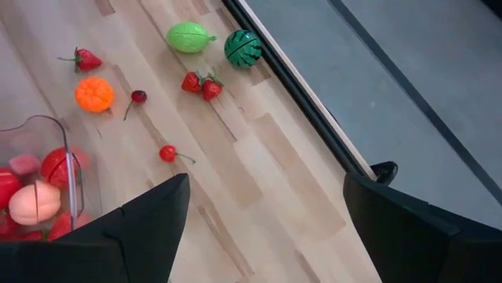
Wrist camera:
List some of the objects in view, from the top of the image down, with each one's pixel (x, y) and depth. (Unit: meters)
- green toy lime: [184, 37]; 0.415 m
- green toy watermelon: [242, 48]; 0.409 m
- red toy fruit: [84, 59]; 0.398 m
- red strawberry: [191, 82]; 0.410 m
- red strawberry: [212, 89]; 0.413 m
- orange toy fruit: [93, 94]; 0.374 m
- red toy fruit: [140, 97]; 0.401 m
- clear plastic container: [39, 152]; 0.374 m
- red toy fruit: [168, 154]; 0.383 m
- red toy fruit: [53, 167]; 0.322 m
- pink toy fruit: [32, 204]; 0.313 m

